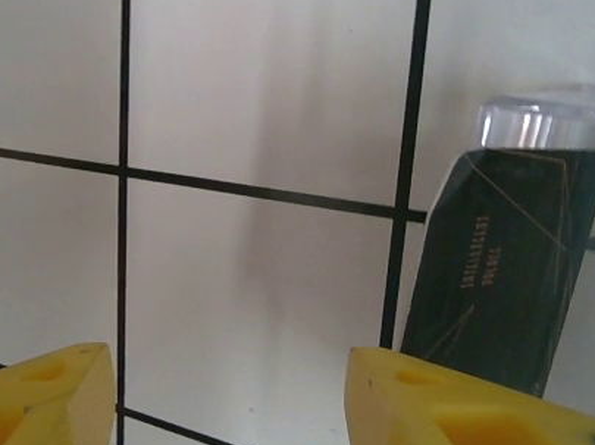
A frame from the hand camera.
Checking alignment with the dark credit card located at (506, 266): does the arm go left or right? right
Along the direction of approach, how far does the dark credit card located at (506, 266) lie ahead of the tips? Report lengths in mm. 27 mm
